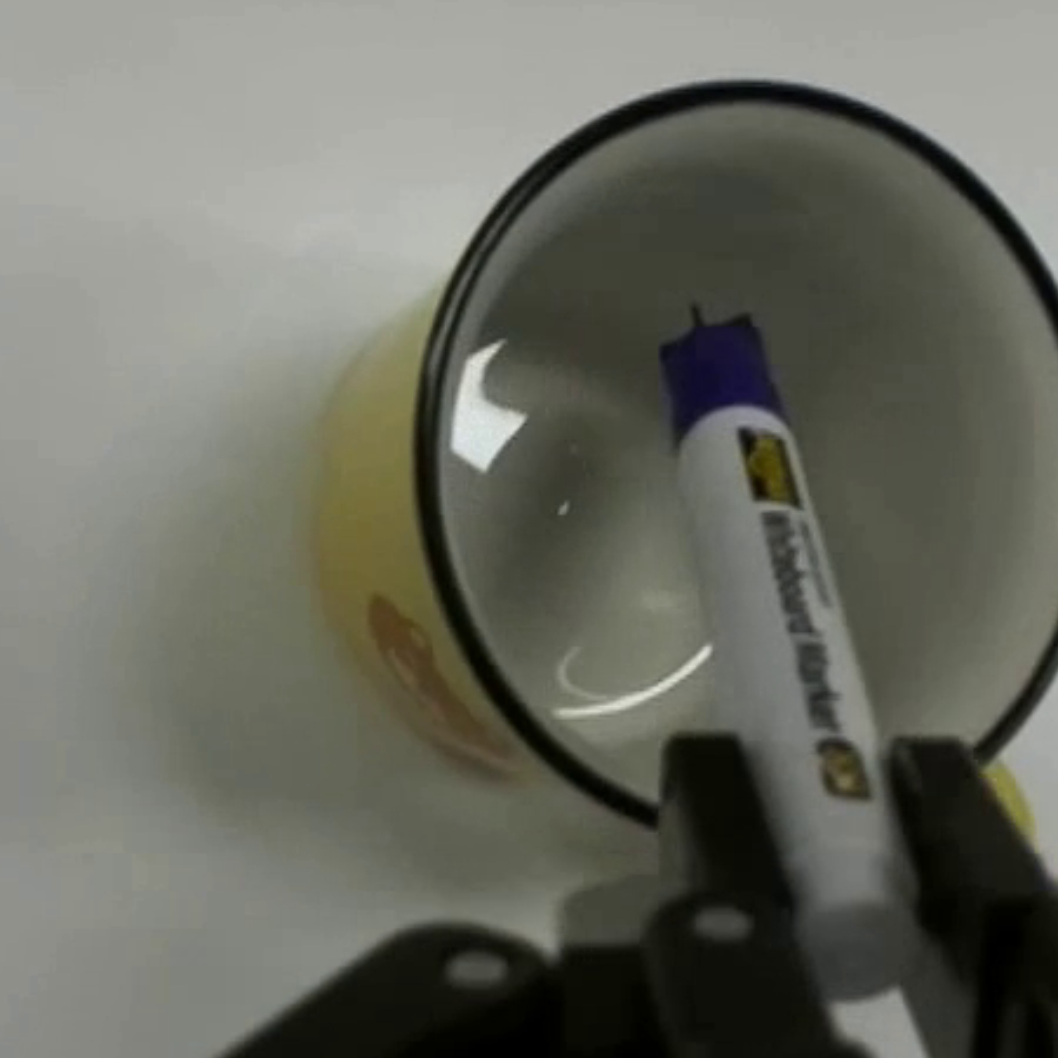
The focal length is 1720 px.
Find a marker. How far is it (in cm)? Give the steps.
Position in the image: (795, 708)
Edges: (716, 673), (847, 636)
Apparent size = sqrt((847 - 716)**2 + (673 - 636)**2) = 136 px
True size ~ 1.4 cm
Depth = focal length * true size / apparent size = 1720 * 1.4 / 136 = 17.7 cm
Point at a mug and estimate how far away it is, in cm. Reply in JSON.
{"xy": [744, 196], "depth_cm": 23.1}
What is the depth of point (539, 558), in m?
0.28
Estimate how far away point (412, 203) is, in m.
0.29
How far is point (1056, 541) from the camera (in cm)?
22.9
